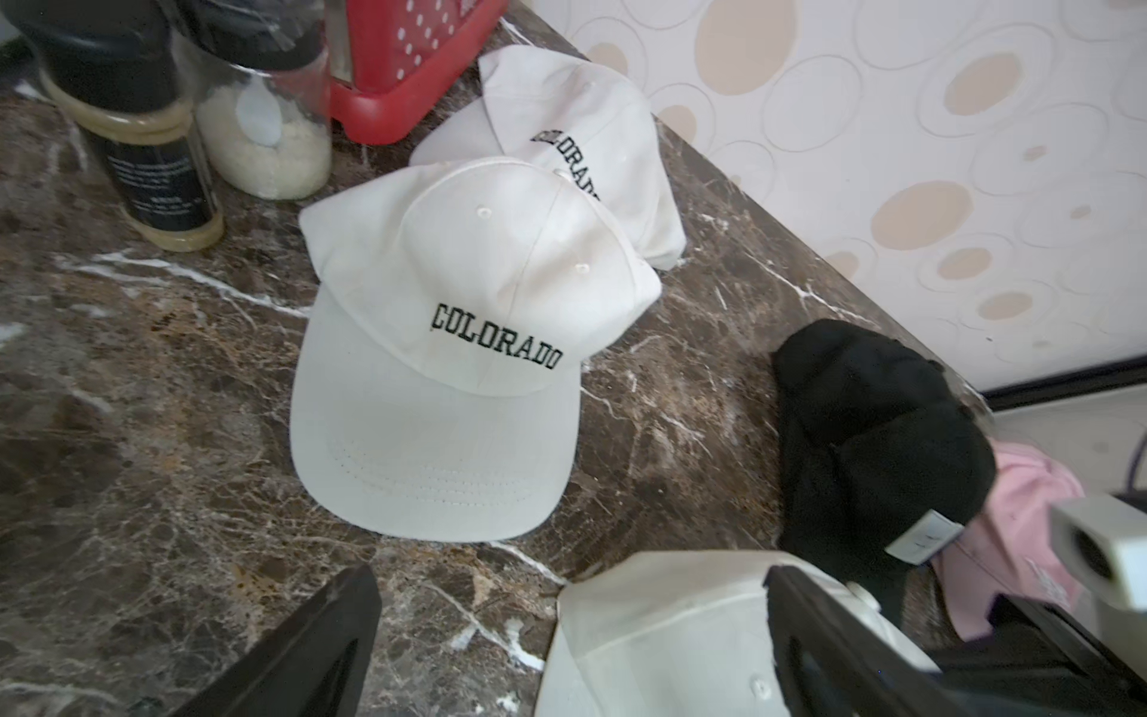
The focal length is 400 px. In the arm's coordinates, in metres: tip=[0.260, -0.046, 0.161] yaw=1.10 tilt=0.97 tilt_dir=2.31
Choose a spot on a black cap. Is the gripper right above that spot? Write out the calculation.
Black cap: at (260, 36)
Going straight down, the gripper lands at: (437, 561)
Error right in the image ≈ -0.115 m
Error up in the image ≈ 0.191 m
Image right, in the arm's axes = (cos(yaw), sin(yaw)) = (cos(1.10), sin(1.10)) = (0.454, 0.891)
Image up, in the arm's axes = (-sin(yaw), cos(yaw)) = (-0.891, 0.454)
Move = error right * image right + error up * image up = -0.115 * (0.454, 0.891) + 0.191 * (-0.891, 0.454) = (-0.222, -0.016) m
Goal = tip + move = (0.260, -0.046) + (-0.222, -0.016) = (0.038, -0.062) m
Distance to move = sqrt((-0.222)^2 + (-0.016)^2) = 0.223 m
Lined up (within 0.02 m)? 0.223 >= 0.02, so no
